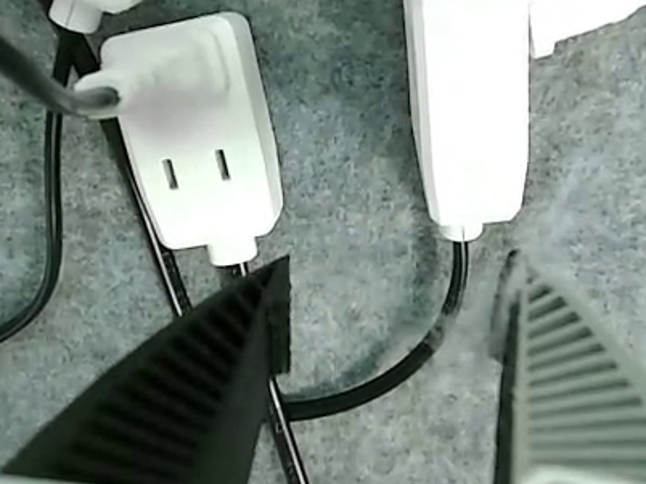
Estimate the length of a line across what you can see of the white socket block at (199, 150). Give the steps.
Actual size ≈ 5.7 cm
Opposite edges: (171, 24), (226, 266)
Apparent size = √((226 − 171)² + (266 − 24)²) = 248 px
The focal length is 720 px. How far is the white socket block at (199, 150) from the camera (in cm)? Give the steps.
Distance = focal length × actual size ÷ apparent size = 720 × 5.7 ÷ 248 = 16.5 cm
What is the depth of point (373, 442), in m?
0.193
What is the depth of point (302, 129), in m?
0.171
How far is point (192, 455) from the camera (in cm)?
8.8
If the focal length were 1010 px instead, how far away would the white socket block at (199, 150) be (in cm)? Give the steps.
Distance = focal length × actual size ÷ apparent size = 1010 × 5.7 ÷ 248 = 23.2 cm
